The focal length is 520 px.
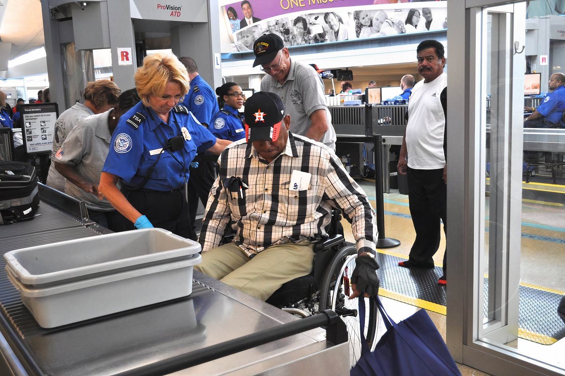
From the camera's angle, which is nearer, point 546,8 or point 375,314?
point 375,314

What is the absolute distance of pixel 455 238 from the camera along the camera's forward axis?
2531mm

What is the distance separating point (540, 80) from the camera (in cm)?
224

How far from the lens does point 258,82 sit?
2305 cm

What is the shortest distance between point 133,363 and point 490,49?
6.90 feet

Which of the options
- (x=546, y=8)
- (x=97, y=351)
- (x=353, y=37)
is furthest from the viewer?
(x=353, y=37)

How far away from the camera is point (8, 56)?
17.3 metres

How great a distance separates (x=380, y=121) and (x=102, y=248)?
4754mm

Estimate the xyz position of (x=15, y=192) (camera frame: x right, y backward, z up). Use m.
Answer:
(-1.26, -2.44, -0.02)

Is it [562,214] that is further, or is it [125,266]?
[562,214]

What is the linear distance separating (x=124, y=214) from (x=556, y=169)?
190cm

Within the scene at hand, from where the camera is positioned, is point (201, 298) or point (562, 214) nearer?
point (201, 298)

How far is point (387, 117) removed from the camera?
5.76 meters

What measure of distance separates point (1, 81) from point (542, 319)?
3649 centimetres

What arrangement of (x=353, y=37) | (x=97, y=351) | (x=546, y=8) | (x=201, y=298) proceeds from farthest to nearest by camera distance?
(x=353, y=37) > (x=546, y=8) > (x=201, y=298) > (x=97, y=351)

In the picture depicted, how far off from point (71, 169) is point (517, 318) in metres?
2.51

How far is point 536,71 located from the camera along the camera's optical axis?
229 cm

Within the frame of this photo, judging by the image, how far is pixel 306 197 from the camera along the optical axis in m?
2.23

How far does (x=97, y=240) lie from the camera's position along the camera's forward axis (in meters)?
1.46

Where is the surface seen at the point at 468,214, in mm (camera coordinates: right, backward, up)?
(889, -2465, -125)

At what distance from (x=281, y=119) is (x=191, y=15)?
4.11 meters

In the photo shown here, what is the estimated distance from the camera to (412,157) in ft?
12.4

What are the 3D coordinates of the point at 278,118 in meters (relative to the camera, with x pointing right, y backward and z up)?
(-0.02, -2.16, 0.29)
